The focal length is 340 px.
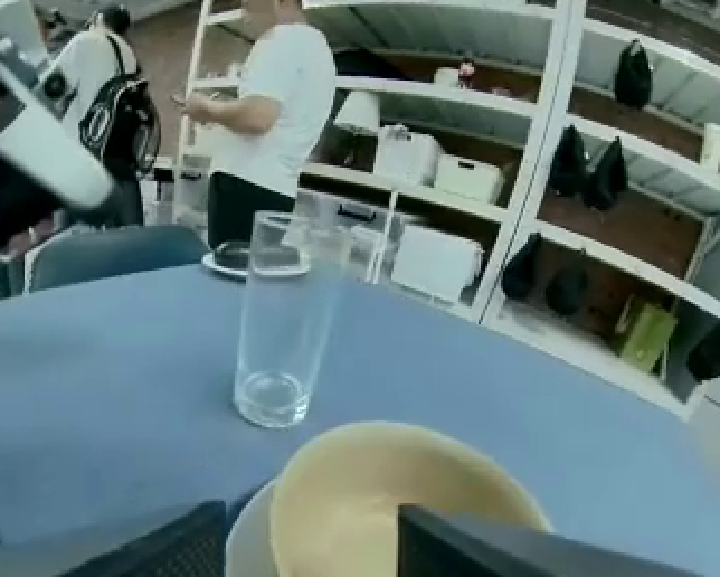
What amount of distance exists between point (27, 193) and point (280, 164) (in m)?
0.973

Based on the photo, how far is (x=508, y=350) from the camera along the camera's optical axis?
1.575 feet

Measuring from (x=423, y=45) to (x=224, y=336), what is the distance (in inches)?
79.91

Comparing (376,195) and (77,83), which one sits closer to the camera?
(77,83)

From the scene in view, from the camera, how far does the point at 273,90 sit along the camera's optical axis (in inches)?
34.57

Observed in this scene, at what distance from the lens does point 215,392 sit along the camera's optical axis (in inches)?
8.83

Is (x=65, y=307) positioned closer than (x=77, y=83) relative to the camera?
Yes

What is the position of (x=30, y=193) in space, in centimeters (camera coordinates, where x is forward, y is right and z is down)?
(12.8, -17.0, -5.7)

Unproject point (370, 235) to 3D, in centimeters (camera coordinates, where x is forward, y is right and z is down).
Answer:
(147.4, 4.5, -22.9)

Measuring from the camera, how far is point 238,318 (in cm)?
34.8

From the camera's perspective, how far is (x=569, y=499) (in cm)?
21.5

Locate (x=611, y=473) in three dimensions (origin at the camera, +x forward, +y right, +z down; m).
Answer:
(0.259, 0.246, 0.165)

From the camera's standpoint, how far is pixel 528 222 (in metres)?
1.246

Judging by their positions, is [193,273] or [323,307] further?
[193,273]

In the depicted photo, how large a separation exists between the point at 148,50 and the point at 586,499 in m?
4.159

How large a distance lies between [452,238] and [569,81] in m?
0.746

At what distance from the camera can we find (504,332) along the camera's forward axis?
1.353m

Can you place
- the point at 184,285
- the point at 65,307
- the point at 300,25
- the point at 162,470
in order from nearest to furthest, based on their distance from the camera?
the point at 162,470 → the point at 65,307 → the point at 184,285 → the point at 300,25

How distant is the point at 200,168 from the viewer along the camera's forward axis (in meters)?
1.829

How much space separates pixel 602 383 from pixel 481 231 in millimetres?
1472

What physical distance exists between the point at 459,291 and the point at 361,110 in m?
0.891

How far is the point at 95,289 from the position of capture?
31.6 centimetres

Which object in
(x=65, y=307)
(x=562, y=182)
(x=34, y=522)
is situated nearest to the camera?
(x=34, y=522)
